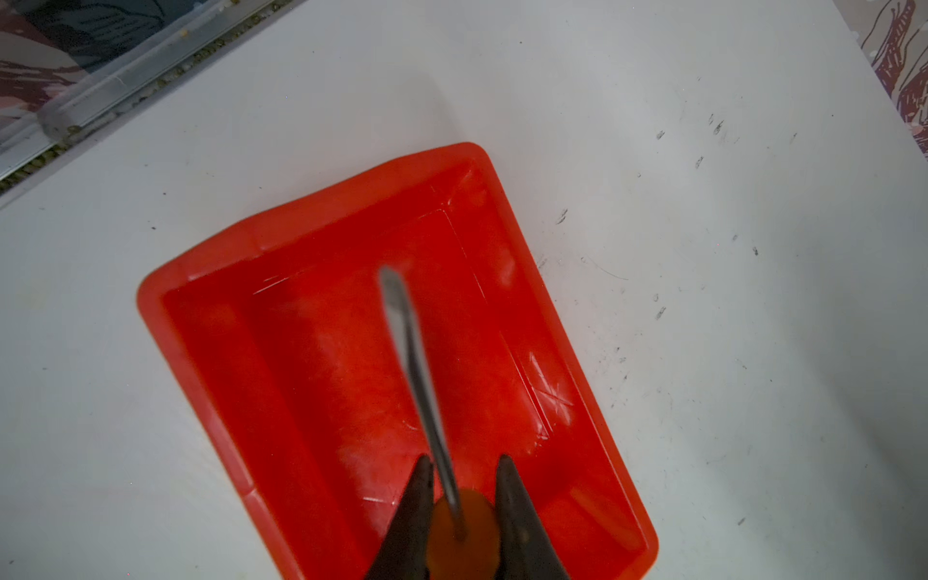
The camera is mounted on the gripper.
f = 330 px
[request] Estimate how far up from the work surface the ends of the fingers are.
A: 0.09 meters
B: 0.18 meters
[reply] A
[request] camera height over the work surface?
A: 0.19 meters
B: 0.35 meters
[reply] A
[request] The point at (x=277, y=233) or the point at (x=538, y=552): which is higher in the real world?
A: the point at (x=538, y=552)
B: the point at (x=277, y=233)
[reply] A
